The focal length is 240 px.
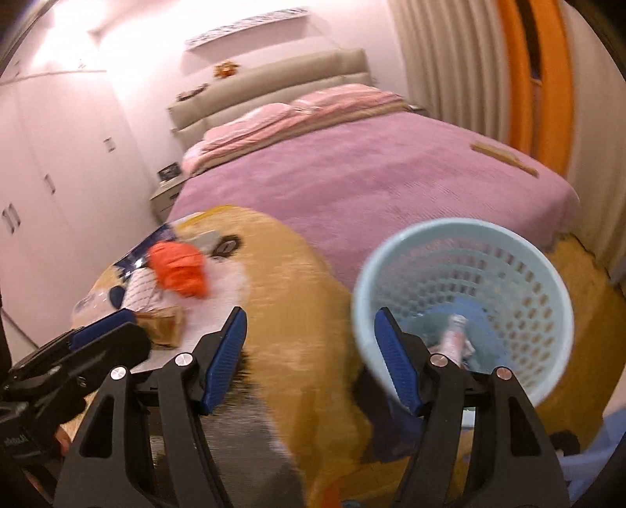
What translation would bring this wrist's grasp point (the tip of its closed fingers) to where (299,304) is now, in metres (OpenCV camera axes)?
(-0.015, 0.013, 0.108)

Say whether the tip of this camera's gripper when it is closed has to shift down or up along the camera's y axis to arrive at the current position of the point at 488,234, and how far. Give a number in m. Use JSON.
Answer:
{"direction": "up", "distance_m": 0.065}

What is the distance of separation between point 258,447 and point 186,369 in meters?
0.14

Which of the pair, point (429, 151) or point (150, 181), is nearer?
point (429, 151)

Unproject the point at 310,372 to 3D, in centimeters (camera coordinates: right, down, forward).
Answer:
(-0.2, 9.9, 18.4)

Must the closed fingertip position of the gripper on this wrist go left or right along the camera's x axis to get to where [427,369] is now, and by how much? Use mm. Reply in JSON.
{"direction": "right", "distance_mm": 38}

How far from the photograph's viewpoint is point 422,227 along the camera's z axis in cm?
30.3

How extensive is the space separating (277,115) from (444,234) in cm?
153.7

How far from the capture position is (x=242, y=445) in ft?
0.47

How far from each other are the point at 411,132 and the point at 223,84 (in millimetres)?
1646

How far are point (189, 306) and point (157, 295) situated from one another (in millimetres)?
73

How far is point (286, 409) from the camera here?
0.16 m

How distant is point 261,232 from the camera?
13.43 inches

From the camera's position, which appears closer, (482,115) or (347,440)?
(347,440)

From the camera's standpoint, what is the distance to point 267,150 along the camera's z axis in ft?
4.63

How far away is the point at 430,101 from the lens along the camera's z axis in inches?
72.62

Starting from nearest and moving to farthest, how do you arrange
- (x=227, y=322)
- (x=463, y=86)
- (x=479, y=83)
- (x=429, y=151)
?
(x=227, y=322) < (x=429, y=151) < (x=479, y=83) < (x=463, y=86)

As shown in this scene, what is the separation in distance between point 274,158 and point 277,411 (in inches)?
50.16

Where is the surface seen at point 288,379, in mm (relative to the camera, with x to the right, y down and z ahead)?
(-21, 105, 182)

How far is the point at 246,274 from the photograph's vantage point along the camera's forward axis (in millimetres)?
288

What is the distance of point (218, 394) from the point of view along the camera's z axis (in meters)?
0.07

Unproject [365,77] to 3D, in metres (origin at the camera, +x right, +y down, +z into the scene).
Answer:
(0.514, -1.728, 1.855)

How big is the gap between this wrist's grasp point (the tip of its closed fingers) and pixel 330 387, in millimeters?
95

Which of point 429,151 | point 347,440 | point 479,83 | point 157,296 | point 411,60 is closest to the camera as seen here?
point 347,440

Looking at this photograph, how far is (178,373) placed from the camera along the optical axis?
0.07m

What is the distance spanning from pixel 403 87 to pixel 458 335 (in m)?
2.75

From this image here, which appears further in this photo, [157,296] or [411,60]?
[411,60]
